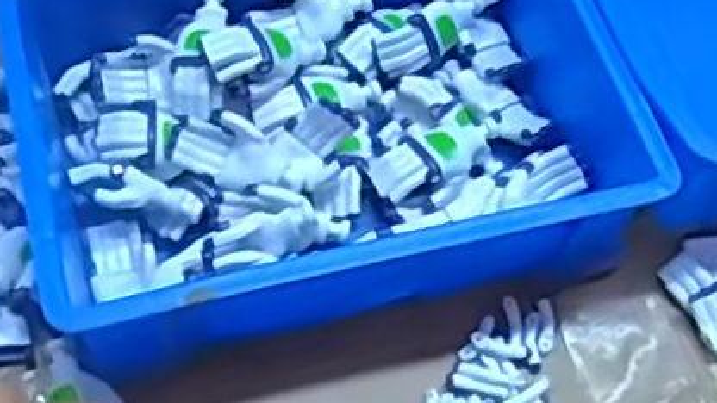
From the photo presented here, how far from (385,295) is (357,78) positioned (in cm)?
11.0

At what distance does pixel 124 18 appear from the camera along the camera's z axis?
0.485 m

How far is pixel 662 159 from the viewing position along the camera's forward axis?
0.428 m

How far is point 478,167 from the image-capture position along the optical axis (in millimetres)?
491

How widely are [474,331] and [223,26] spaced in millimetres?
174

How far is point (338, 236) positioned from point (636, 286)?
0.134m

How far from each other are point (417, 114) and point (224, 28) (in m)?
0.097

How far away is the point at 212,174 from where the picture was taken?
462mm

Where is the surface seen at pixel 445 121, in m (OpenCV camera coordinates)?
(0.039, -0.036, 0.485)

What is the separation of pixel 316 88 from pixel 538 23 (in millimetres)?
111

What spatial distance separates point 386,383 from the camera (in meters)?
0.448

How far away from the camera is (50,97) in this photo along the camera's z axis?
478 millimetres

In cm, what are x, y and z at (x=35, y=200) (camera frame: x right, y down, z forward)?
(-12.4, 0.0, 39.7)

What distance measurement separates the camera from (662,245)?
1.591 feet

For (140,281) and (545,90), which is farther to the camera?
(545,90)

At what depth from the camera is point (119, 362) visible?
1.427 feet

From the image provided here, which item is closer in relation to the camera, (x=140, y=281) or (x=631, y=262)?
(x=140, y=281)

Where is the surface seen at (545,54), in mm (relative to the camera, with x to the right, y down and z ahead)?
(87, -69, 508)

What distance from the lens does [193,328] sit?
446 mm

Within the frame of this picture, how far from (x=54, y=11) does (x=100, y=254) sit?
0.374 feet
